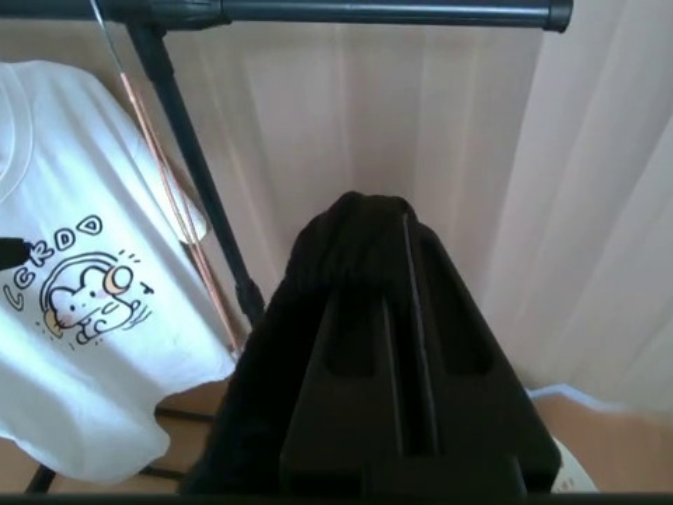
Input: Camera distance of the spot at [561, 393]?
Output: 1257 mm
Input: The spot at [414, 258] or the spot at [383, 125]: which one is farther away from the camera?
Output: The spot at [383, 125]
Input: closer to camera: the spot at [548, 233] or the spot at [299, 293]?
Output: The spot at [299, 293]
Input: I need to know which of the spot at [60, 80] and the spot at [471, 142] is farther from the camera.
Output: The spot at [471, 142]
